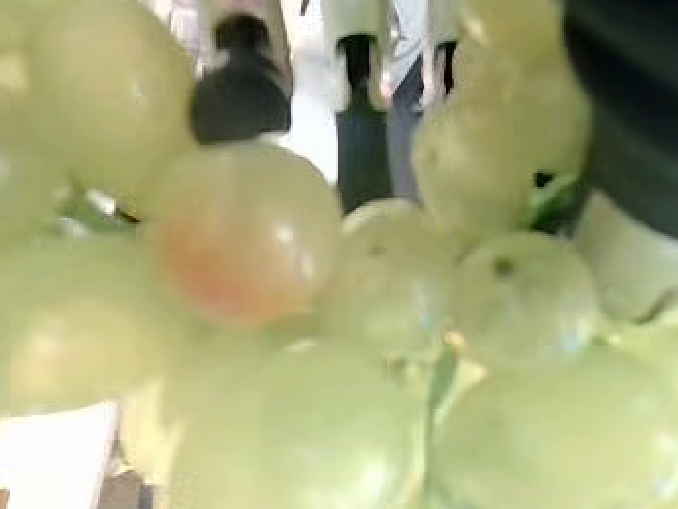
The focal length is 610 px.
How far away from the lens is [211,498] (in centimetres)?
7.8

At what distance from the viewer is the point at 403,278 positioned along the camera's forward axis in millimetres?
84

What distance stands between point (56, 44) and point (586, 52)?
6.5 cm

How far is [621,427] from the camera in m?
0.08

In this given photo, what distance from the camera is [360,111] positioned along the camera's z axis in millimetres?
137

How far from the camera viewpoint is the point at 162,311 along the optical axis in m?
0.08

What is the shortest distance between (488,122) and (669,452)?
0.05m

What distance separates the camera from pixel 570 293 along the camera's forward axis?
7.8cm

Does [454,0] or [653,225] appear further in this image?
[454,0]

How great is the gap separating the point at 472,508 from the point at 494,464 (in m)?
0.01

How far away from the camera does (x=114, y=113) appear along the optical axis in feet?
0.27

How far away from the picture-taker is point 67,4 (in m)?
0.08

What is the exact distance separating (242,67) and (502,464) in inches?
2.60

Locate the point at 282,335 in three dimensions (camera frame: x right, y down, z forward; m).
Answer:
(-0.008, 0.011, 0.085)

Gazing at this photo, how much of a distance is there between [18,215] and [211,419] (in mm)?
36

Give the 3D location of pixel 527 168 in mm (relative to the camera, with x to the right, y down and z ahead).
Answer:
(26, -12, 82)

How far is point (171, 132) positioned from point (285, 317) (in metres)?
0.03

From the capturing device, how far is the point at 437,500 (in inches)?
3.75

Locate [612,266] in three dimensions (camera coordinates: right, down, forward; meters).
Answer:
(0.036, 0.002, 0.078)
